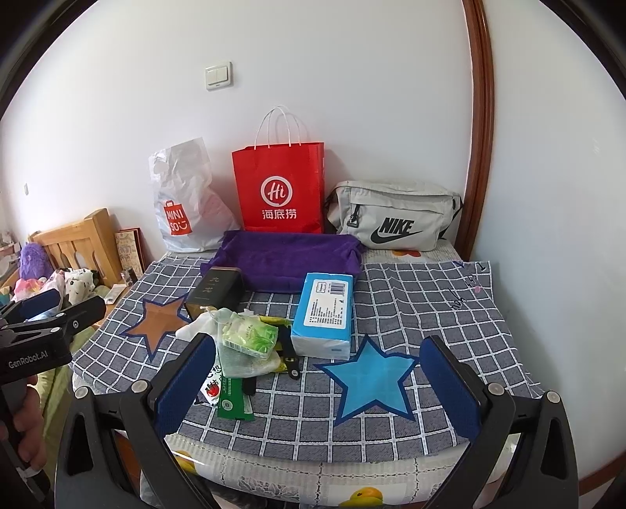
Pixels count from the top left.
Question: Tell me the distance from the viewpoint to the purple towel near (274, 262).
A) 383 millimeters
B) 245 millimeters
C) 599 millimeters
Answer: C) 599 millimeters

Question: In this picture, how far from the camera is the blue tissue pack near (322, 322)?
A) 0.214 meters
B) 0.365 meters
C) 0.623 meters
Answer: B) 0.365 meters

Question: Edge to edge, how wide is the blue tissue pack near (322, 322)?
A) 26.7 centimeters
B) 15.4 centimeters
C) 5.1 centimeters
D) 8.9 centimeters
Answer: D) 8.9 centimeters

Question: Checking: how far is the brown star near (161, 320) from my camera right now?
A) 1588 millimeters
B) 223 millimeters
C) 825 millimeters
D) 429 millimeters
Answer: D) 429 millimeters

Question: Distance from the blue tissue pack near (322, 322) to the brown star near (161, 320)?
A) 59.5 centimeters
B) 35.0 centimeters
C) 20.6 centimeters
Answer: B) 35.0 centimeters

